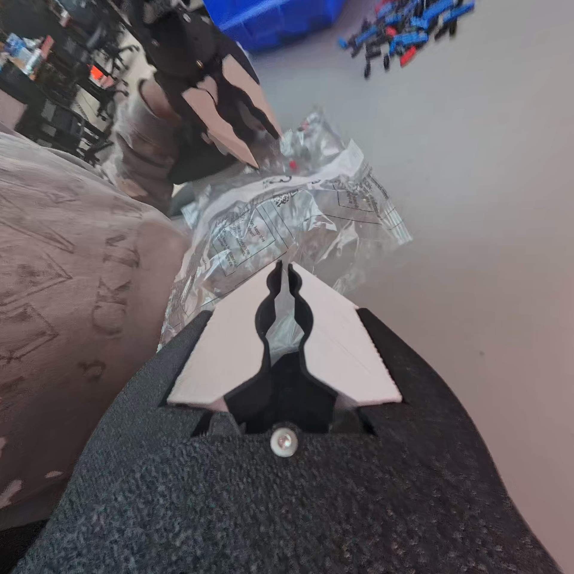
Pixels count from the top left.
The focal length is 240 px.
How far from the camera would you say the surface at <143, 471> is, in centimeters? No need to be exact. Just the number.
5
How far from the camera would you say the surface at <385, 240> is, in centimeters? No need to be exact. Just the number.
19
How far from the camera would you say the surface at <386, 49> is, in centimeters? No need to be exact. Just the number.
26
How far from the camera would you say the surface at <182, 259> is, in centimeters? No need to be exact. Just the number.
28
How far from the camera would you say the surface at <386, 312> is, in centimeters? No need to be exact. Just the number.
18
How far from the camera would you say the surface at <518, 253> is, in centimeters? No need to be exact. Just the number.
15
